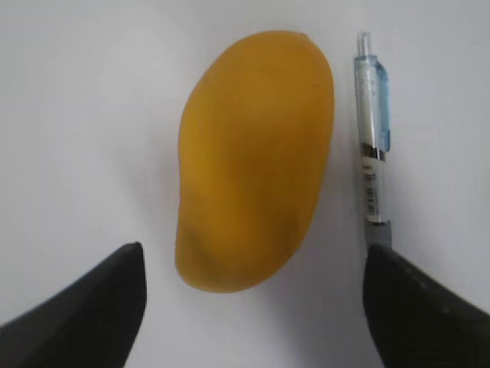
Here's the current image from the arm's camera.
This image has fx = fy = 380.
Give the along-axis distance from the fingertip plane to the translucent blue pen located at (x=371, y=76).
8.8 cm
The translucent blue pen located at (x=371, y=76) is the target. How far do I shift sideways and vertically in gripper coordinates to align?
5.8 cm to the right and 5.3 cm up
